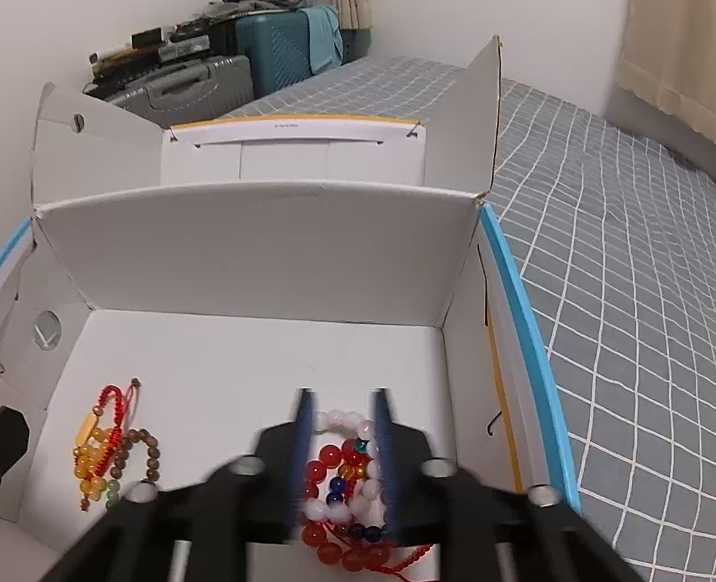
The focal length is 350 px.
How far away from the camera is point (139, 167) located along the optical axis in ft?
1.136

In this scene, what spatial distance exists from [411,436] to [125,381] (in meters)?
0.239

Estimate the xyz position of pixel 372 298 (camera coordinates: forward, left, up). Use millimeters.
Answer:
(251, -11, -5)

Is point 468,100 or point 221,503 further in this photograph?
point 468,100

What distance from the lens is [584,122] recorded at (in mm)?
754

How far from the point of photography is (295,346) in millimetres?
255

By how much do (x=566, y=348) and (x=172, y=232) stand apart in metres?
0.327

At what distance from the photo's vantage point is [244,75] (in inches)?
30.39

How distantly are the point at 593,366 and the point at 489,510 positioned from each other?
10.33 inches

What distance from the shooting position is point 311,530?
6.19 inches

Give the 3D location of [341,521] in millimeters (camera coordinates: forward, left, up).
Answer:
(158, 8, -123)

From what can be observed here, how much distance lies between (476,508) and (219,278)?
227 millimetres

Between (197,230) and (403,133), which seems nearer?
(197,230)

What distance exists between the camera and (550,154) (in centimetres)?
63.0

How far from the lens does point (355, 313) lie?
26.4 cm

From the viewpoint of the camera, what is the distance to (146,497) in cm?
5.7

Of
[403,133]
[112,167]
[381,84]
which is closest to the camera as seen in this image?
[112,167]
